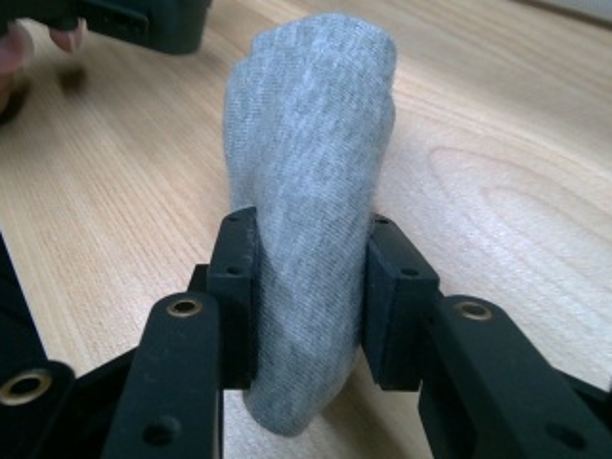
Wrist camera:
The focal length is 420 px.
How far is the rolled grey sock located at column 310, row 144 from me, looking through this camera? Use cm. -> 8.2
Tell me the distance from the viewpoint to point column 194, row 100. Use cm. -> 17.4
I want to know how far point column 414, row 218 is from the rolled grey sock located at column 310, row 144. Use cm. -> 5.7
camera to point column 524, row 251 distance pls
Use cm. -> 11.6
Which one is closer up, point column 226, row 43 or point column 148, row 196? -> point column 148, row 196
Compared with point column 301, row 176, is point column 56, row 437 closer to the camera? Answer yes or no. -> yes
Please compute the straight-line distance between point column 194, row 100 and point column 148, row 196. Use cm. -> 4.9
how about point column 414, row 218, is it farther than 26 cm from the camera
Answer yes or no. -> no
